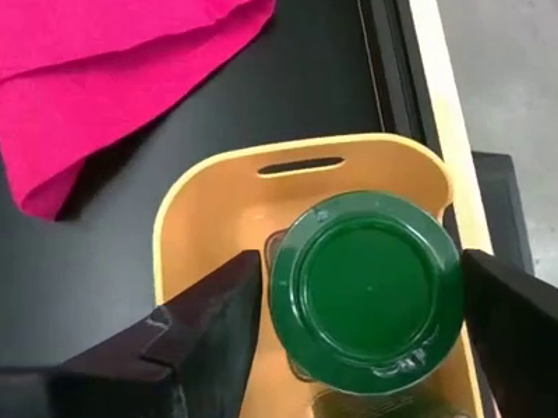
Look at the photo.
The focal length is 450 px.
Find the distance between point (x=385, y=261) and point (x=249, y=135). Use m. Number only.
0.135

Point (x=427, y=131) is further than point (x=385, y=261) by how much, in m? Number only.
0.103

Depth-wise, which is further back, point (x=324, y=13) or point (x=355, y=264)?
point (x=324, y=13)

